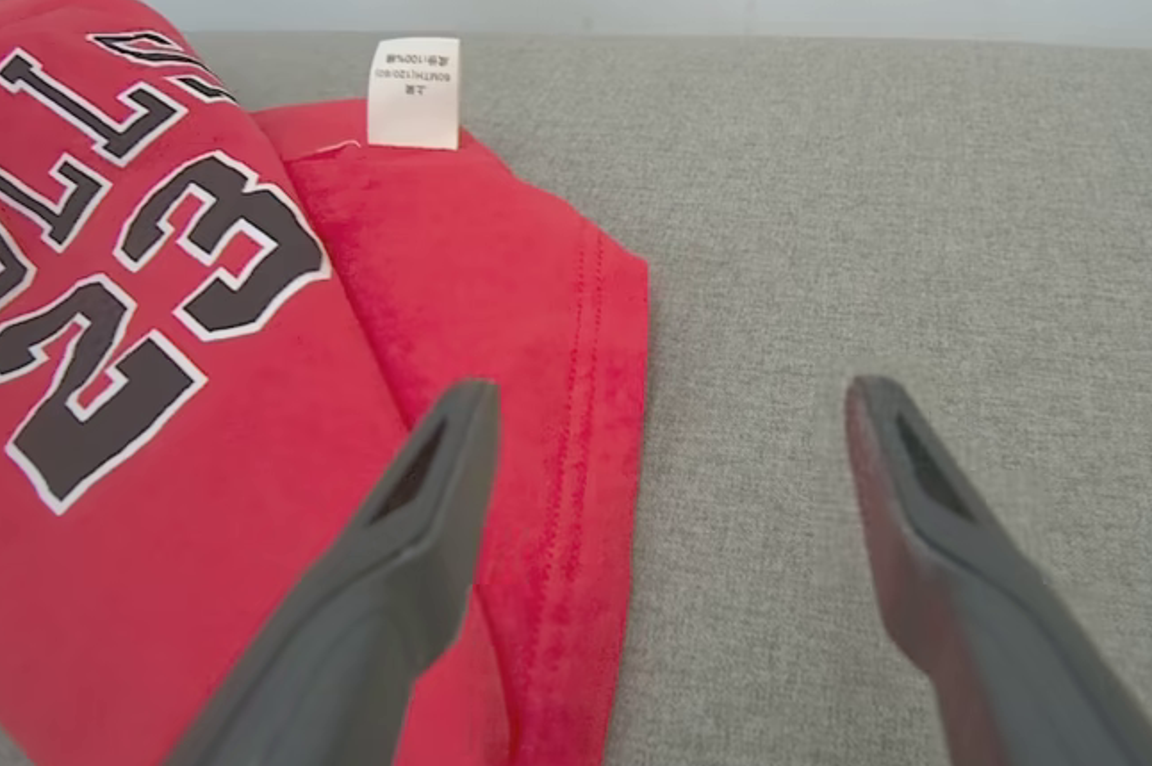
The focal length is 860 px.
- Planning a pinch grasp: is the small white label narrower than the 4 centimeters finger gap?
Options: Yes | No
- Yes
